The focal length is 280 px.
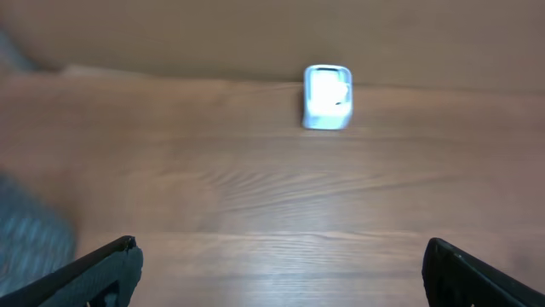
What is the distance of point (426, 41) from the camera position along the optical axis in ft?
1.975

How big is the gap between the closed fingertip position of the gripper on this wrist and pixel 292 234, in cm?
43.8

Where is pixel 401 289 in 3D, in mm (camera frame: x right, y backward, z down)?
(227, -486, 239)

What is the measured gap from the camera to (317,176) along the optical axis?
0.578 m

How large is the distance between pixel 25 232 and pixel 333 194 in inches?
21.13

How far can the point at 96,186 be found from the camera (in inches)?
20.71

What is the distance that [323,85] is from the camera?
59.4 centimetres

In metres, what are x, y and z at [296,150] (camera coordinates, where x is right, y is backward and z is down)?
(0.051, -0.603, -0.008)

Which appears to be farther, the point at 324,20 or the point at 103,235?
the point at 324,20

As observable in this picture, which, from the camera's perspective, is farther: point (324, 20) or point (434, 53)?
point (434, 53)

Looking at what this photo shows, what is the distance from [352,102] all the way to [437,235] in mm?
345

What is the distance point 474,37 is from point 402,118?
8.70 inches

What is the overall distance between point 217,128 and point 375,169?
35.5cm

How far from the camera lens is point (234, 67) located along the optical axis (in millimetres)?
673

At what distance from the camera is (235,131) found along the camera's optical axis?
613mm

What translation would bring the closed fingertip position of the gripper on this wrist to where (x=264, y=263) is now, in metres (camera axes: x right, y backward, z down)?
(-0.015, -0.392, 0.158)

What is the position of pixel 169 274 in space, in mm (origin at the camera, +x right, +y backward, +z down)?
(-176, -464, 202)

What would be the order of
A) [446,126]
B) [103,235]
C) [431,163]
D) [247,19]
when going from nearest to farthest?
[103,235], [247,19], [431,163], [446,126]

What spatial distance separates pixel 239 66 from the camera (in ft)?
2.189

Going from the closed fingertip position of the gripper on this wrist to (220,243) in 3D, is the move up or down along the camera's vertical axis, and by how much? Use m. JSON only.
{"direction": "down", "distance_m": 0.126}

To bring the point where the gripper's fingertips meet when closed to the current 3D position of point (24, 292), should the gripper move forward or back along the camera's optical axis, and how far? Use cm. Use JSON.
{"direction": "back", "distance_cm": 3.6}

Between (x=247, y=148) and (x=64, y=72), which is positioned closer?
(x=247, y=148)

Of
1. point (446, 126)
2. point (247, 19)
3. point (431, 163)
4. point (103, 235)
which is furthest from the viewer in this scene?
point (446, 126)

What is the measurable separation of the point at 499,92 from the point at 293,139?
0.603 metres

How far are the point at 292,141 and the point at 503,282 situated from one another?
55.6cm

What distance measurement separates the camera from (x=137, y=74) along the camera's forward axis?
674 millimetres

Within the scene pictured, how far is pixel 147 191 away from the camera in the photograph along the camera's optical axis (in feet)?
1.740
